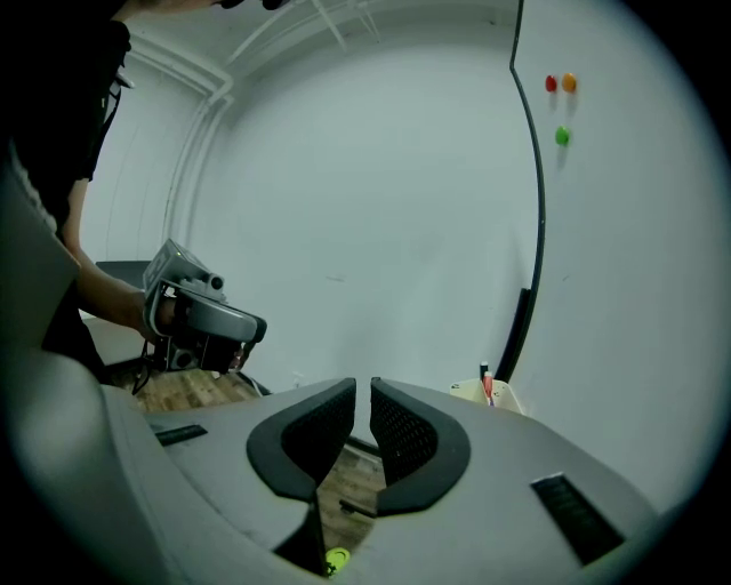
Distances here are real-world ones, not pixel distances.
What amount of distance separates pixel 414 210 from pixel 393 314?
0.462 meters

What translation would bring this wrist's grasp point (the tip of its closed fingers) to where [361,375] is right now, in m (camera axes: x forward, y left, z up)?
(0.716, 0.015, -0.371)

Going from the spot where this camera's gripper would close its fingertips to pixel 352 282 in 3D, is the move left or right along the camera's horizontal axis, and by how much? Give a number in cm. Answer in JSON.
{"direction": "left", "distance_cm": 5.7}

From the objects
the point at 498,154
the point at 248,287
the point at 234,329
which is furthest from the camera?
the point at 248,287

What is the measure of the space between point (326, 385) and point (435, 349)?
70.4cm

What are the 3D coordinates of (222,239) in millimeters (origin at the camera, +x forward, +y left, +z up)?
(1191, 1228, 448)

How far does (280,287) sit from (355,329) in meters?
0.534

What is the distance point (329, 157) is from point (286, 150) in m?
0.405

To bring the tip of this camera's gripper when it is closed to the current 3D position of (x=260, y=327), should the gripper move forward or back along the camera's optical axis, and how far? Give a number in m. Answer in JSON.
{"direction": "forward", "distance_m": 0.037}

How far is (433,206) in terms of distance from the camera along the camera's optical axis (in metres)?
0.657

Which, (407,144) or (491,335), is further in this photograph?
(407,144)

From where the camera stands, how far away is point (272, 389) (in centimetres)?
109.0

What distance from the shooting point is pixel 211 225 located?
126.3 centimetres

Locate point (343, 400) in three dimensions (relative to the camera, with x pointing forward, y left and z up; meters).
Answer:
(0.088, 0.013, -0.062)

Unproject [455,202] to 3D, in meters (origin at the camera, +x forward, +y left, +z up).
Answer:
(0.624, -0.370, 0.369)

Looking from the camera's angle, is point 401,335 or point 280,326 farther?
point 280,326

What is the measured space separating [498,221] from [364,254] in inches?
23.21

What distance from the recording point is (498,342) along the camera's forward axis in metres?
0.592

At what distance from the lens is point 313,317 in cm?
90.2

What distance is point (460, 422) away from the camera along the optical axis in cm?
5.6

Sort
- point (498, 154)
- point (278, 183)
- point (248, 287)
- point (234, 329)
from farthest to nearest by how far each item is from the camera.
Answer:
point (248, 287) > point (278, 183) > point (498, 154) > point (234, 329)

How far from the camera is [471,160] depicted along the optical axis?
578mm

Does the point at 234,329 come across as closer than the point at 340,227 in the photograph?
Yes

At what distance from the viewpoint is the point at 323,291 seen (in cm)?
86.8

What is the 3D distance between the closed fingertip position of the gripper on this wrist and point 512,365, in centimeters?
29.8

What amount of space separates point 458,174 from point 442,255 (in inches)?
14.64

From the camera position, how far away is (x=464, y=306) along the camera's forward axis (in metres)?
0.641
